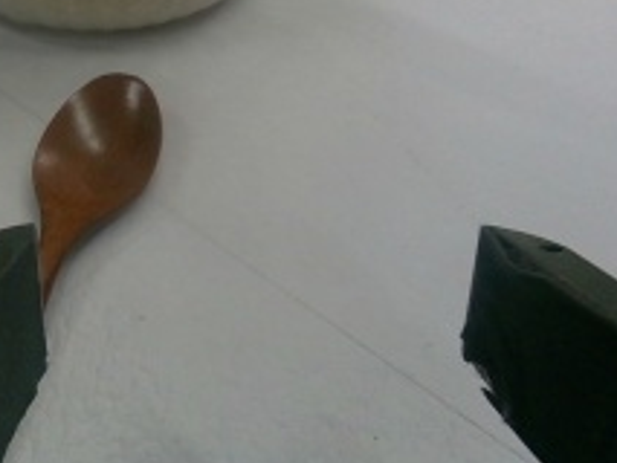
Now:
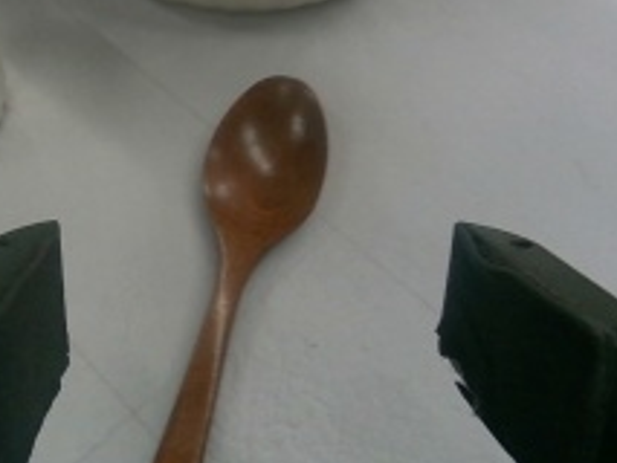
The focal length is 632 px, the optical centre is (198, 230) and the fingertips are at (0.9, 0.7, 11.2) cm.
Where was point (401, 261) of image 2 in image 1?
[237, 238]
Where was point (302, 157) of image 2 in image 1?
[138, 146]
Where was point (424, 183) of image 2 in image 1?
[262, 170]
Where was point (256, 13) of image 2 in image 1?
[104, 33]
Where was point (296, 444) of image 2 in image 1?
[117, 415]
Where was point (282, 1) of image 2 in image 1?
[124, 17]
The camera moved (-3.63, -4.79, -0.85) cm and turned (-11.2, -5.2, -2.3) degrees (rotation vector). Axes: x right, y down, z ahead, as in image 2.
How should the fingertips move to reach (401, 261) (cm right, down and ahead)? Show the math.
In image 1: (237, 238)
Lens distortion: small
Corrected for the turn = (237, 238) rotated by (11.2, 5.2, 2.3) degrees = (299, 115)
Disparity in y = 115 - 261 = -146 px
Pixels from centre = 115 - 230 = -115 px
Depth = (focal length · move down - pixels from centre · move ahead) / disparity = (632 · (-4.79) - (-115) · (-0.85)) / (-146) = (-3027.28 - 97.75) / (-146) = -3125.03 / (-146) = 21.4 cm
Right of the camera = (x - centre x) · depth / focal length = (401 - 198) · 21.4 / 632 = 6.9 cm
Down from the camera = (y - centre y) · depth / focal length = (261 - 230) · 21.4 / 632 = 1.0 cm
Offset = (right, down, depth) - fingertips = (6.9, 1.0, 21.4) - (0.9, 0.7, 11.2) = (6.0, 0.3, 10.2) cm
If I closed now, would that point be between the fingertips? no
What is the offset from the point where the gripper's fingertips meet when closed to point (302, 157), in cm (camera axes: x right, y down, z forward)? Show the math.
In image 1: (138, 146)
Lens distortion: small
Corrected for the turn = (138, 146) rotated by (11.2, 5.2, 2.3) degrees = (200, 15)
Disparity in y = 15 - 157 = -142 px
Pixels from centre = 15 - 230 = -215 px
Depth = (focal length · move down - pixels from centre · move ahead) / disparity = (632 · (-4.79) - (-215) · (-0.85)) / (-142) = (-3027.28 - 182.75) / (-142) = -3210.03 / (-142) = 22.6 cm
Right of the camera = (x - centre x) · depth / focal length = (302 - 198) · 22.6 / 632 = 3.7 cm
Down from the camera = (y - centre y) · depth / focal length = (157 - 230) · 22.6 / 632 = -2.6 cm
Offset = (right, down, depth) - fingertips = (3.7, -2.6, 22.6) - (0.9, 0.7, 11.2) = (2.8, -3.3, 11.4) cm
If I closed now, would that point be between the fingertips? no
